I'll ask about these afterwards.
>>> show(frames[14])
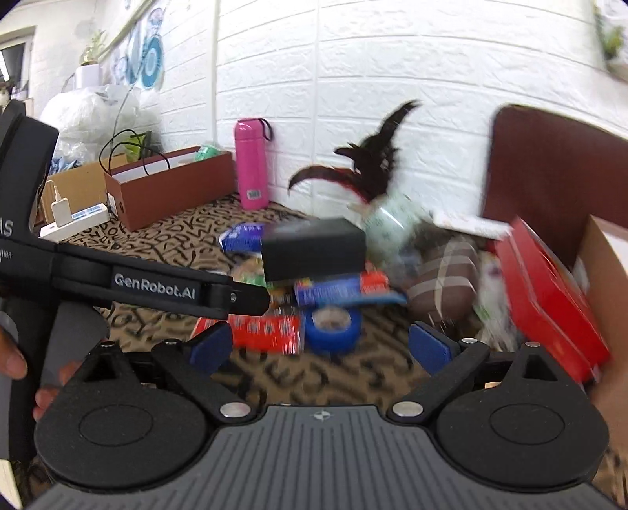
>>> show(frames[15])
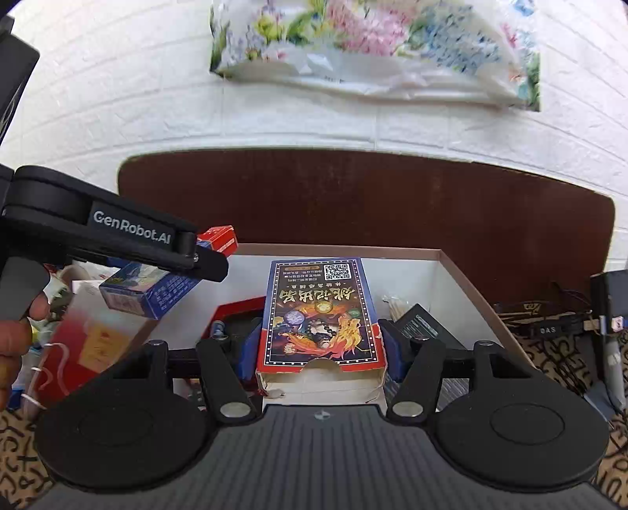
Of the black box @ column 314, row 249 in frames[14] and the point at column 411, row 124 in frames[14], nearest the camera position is the black box @ column 314, row 249 in frames[14].
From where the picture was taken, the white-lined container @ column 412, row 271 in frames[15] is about 37.4 centimetres away.
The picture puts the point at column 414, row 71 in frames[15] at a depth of 29.4 centimetres.
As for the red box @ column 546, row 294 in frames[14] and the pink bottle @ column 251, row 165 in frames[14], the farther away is the pink bottle.
